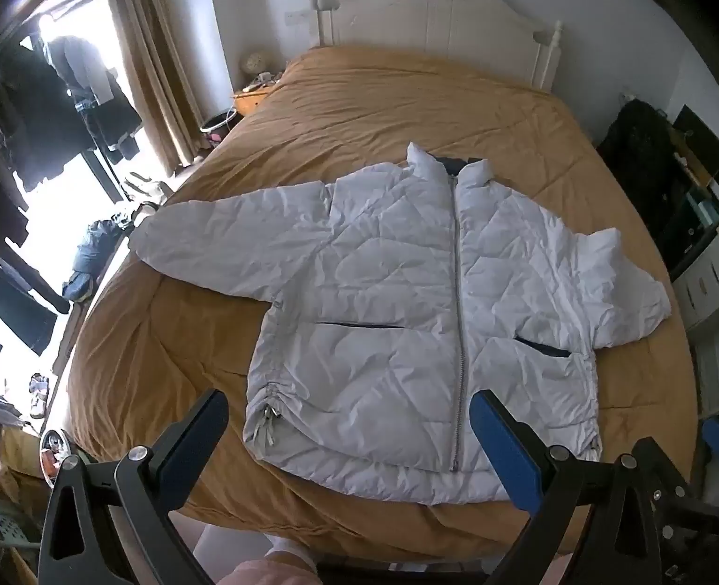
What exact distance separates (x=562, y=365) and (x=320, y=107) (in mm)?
1118

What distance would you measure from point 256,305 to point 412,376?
0.271m

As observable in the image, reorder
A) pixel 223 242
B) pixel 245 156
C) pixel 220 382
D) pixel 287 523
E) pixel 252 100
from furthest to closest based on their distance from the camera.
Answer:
pixel 252 100, pixel 245 156, pixel 223 242, pixel 220 382, pixel 287 523

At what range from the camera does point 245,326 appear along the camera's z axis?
44.1 cm

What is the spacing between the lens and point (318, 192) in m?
0.601

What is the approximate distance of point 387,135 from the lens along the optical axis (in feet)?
2.610

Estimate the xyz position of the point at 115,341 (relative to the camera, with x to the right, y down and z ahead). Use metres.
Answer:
(-0.482, 0.090, 0.418)

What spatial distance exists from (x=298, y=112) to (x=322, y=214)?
2.229 feet

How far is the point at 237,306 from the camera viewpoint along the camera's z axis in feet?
1.508

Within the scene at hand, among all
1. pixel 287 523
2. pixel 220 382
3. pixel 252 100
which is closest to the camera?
pixel 287 523

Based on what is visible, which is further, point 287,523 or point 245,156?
point 245,156

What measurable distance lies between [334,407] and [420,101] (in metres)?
1.149

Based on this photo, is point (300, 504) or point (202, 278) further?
point (202, 278)

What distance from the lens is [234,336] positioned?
43.1 centimetres

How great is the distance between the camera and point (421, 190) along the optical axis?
0.589 meters

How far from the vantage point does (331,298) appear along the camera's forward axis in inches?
17.43

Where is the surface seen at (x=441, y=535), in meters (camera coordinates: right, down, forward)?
(0.108, 0.306, 0.261)

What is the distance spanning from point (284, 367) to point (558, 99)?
83.89 inches

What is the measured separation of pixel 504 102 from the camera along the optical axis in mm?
1037

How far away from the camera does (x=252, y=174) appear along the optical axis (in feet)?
2.280

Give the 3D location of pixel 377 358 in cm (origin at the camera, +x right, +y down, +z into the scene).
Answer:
(2.4, 8.8, 38.4)

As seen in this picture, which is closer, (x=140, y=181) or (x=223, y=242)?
(x=223, y=242)

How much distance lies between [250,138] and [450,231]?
2.439 feet
